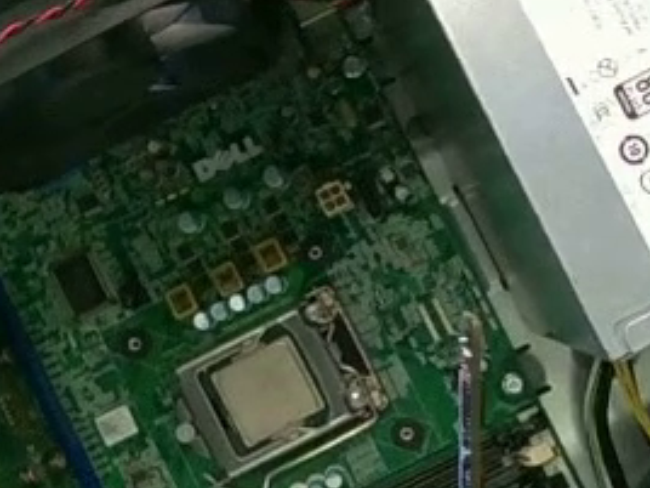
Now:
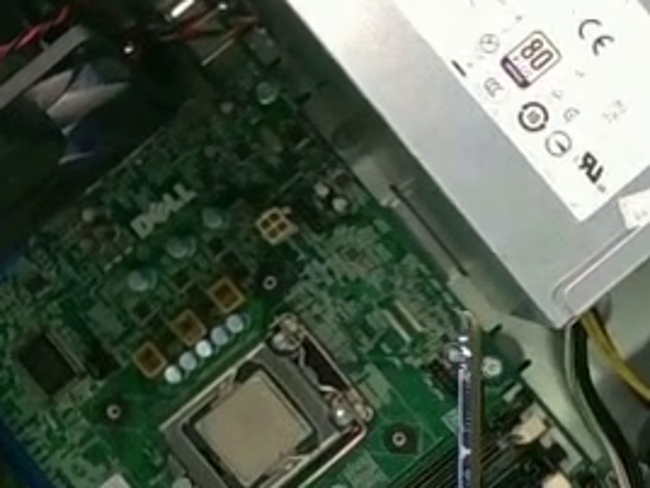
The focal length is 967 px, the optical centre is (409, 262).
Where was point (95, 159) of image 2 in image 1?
[178, 94]
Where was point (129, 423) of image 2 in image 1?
[147, 359]
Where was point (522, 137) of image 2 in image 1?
[619, 166]
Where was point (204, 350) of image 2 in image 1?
[237, 304]
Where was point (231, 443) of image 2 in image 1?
[243, 400]
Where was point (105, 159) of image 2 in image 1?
[186, 96]
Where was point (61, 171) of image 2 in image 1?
[146, 98]
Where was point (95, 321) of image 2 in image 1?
[137, 252]
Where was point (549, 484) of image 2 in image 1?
out of view
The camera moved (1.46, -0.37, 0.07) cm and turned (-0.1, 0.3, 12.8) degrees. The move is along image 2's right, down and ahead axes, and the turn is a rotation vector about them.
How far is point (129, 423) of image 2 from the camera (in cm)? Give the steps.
Match in image 1: (147, 359)
Lens distortion: small
Corrected for the turn = (147, 359) rotated by (0.1, -0.3, -12.8) degrees = (170, 414)
Shift in x = 170 - 129 = 41 px
Pixels from centre = 170 - 409 = -239 px
Depth = (focal length * move right - pixels from centre * move ahead) / shift = (967 * 1.46 - (-239) * 0.07) / 41 = (1411.82 - (-16.73)) / 41 = 1428.55 / 41 = 34.8 cm
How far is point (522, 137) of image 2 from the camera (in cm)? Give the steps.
Match in image 1: (619, 166)
Lens distortion: small
Corrected for the turn = (619, 166) rotated by (0.1, -0.3, -12.8) degrees = (587, 121)
Shift in x = 587 - 522 = 65 px
Pixels from centre = 587 - 409 = 178 px
Depth = (focal length * move right - pixels from centre * move ahead) / shift = (967 * 1.46 - 178 * 0.07) / 65 = (1411.82 - 12.46) / 65 = 1399.36 / 65 = 21.5 cm
